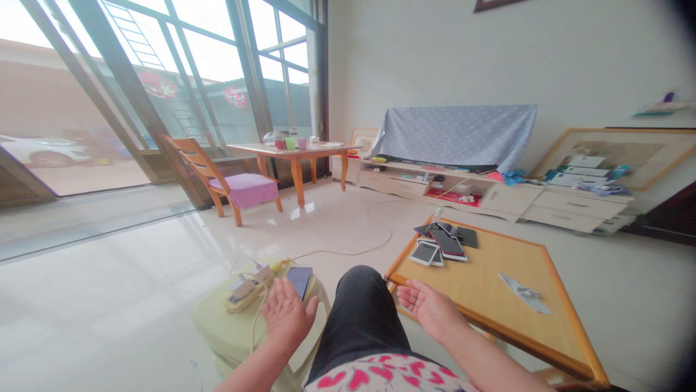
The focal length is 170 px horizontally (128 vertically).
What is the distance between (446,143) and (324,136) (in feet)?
5.625

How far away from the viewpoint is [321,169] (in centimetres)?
303.0

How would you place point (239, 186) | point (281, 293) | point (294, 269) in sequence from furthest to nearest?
point (239, 186) → point (294, 269) → point (281, 293)

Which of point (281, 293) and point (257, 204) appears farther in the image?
point (257, 204)

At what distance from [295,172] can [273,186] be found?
10.16 inches

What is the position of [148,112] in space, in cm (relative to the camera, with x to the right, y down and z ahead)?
(-142.8, -82.8, 123.6)

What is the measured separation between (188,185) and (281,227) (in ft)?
3.793

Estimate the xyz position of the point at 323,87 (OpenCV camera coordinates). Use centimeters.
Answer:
(-34.2, -196.4, 227.0)

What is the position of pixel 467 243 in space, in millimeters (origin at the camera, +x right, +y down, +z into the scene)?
(467, 224, 687)

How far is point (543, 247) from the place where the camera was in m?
0.713

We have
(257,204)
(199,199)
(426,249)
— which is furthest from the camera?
(199,199)

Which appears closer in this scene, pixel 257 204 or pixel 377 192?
pixel 257 204

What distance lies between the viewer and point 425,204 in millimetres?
1973

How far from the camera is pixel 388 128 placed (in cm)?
208.9

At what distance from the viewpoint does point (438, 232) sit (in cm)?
74.0

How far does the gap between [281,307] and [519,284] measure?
0.671m

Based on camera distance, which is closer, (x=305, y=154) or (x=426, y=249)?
(x=426, y=249)

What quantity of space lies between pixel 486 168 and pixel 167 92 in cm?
421.0

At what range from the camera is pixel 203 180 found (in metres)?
1.521

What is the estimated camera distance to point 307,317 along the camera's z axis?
38.9 cm

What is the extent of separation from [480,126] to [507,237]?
1590 millimetres

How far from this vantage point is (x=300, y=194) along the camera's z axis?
182.7cm

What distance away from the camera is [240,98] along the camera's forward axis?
2.819m
